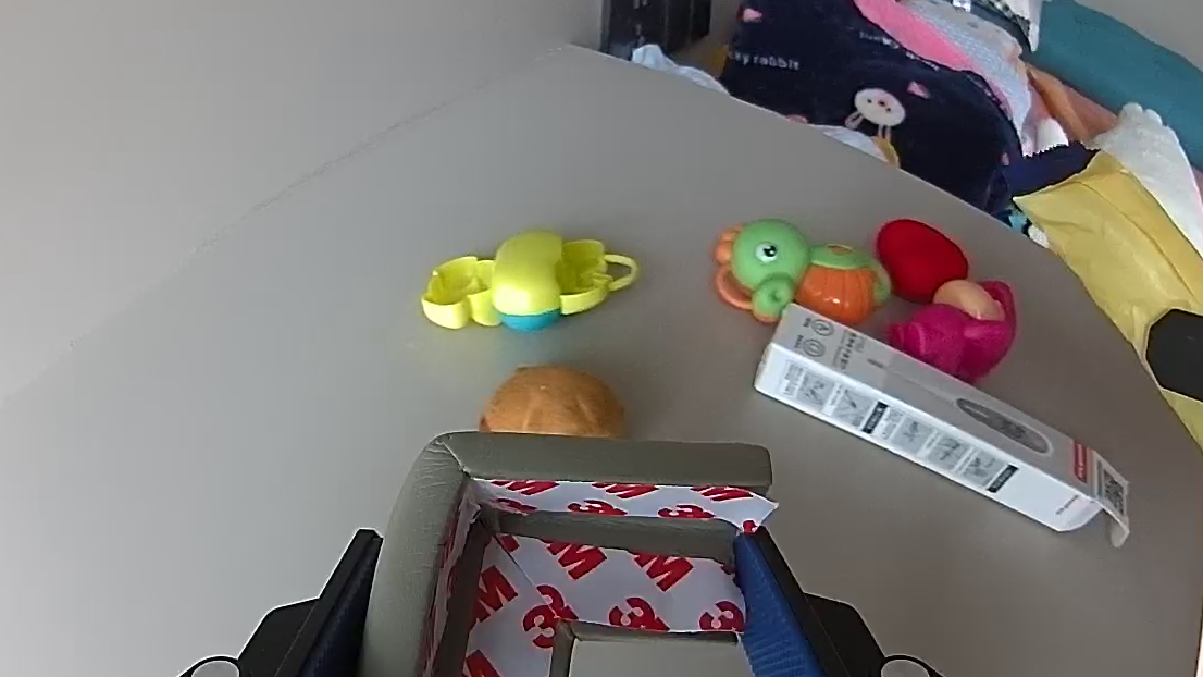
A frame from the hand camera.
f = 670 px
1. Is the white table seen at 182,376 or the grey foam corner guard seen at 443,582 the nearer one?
grey foam corner guard
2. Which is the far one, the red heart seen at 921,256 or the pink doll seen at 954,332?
red heart
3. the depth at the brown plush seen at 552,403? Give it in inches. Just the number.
8.2
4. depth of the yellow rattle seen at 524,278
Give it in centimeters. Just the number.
23.9
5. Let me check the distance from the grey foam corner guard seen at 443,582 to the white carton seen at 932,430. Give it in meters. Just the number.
0.192
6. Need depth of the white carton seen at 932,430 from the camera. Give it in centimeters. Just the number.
21.6
